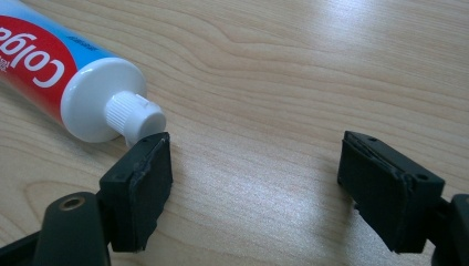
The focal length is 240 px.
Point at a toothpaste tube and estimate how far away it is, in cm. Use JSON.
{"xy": [83, 85], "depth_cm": 8.7}
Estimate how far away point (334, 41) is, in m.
0.149
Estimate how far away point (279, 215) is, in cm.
10.1
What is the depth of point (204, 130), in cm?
12.0
